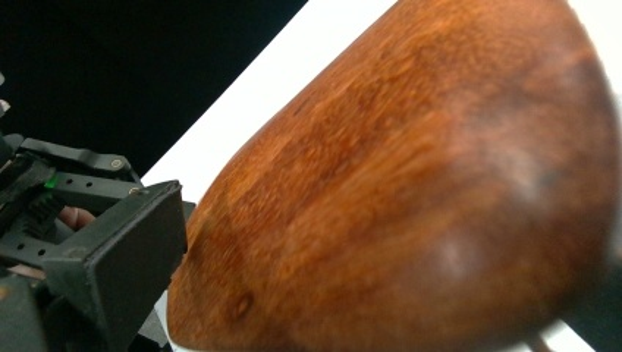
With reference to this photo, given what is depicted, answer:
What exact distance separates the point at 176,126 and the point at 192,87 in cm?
15.6

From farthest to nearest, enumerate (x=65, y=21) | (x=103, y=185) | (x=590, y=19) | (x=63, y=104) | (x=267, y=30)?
1. (x=267, y=30)
2. (x=63, y=104)
3. (x=65, y=21)
4. (x=590, y=19)
5. (x=103, y=185)

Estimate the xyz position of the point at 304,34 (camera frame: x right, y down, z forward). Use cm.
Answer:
(-0.9, -20.2, 45.5)

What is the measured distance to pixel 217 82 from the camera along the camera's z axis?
1171 mm

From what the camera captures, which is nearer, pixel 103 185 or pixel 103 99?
pixel 103 185

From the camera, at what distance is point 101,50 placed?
0.93 m

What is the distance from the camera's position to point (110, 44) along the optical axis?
93.9 cm

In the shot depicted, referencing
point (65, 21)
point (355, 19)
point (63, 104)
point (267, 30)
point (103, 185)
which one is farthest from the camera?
point (267, 30)

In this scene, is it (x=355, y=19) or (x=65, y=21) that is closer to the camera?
(x=355, y=19)

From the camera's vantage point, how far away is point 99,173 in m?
0.17

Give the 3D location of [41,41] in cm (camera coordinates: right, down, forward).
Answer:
(-71.9, -35.8, 84.8)

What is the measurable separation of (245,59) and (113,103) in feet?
1.54

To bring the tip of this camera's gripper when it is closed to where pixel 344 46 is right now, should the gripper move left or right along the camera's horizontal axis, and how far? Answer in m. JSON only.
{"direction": "right", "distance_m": 0.033}

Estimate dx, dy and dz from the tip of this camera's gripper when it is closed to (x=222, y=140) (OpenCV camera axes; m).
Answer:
(-0.123, -0.053, 0.302)

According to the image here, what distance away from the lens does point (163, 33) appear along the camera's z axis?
3.280 ft

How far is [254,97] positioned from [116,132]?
84.6 cm

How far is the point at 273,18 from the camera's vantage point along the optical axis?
3.824 feet

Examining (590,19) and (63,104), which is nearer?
(590,19)

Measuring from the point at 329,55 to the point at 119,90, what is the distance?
878 mm

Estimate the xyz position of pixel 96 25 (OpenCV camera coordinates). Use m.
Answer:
(-0.610, -0.427, 0.900)

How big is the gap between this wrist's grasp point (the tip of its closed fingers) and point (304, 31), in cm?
40.8

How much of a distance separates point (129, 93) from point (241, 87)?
760 mm

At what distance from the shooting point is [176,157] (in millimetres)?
442

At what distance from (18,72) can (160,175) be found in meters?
0.75

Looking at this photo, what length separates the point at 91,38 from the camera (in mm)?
908

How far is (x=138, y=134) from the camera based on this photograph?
1.10 m
